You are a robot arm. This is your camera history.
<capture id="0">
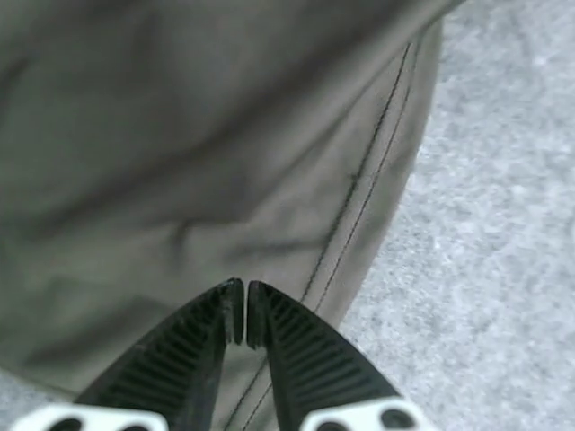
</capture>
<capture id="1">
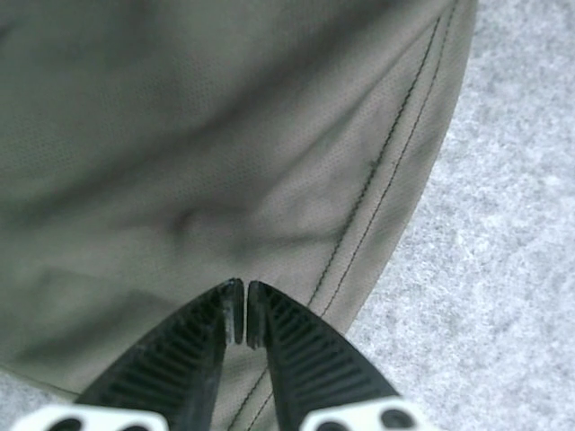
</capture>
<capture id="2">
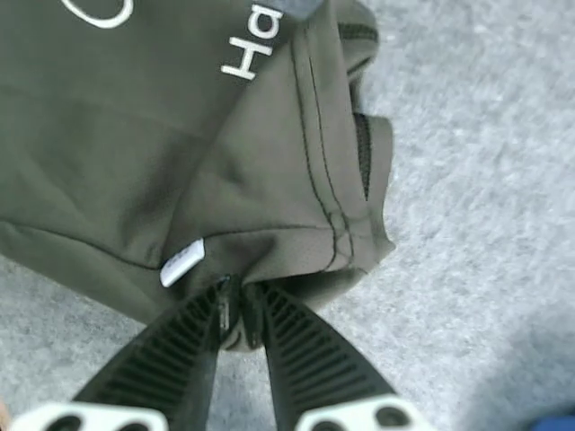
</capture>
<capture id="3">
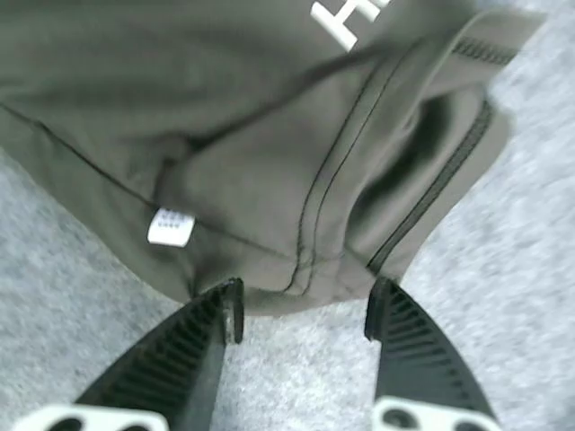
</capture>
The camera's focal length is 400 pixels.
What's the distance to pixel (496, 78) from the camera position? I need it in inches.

6.8

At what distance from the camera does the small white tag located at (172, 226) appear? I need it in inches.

6.1

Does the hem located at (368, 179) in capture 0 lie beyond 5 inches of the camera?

yes

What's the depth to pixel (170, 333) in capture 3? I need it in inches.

3.8

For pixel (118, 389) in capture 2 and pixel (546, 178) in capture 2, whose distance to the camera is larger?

pixel (546, 178) in capture 2

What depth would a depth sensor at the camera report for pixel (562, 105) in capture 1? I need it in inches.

5.7

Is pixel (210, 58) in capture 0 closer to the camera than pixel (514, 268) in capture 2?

yes

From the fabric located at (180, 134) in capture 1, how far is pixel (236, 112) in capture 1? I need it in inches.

0.8

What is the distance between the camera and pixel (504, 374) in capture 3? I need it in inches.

7.6

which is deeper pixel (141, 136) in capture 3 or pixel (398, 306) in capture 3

pixel (141, 136) in capture 3

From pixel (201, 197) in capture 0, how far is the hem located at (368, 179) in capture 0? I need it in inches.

2.6

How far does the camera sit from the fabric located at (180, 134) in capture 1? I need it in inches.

5.6

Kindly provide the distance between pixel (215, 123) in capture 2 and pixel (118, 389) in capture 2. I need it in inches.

4.8

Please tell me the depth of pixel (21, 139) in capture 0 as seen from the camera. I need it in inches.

6.2

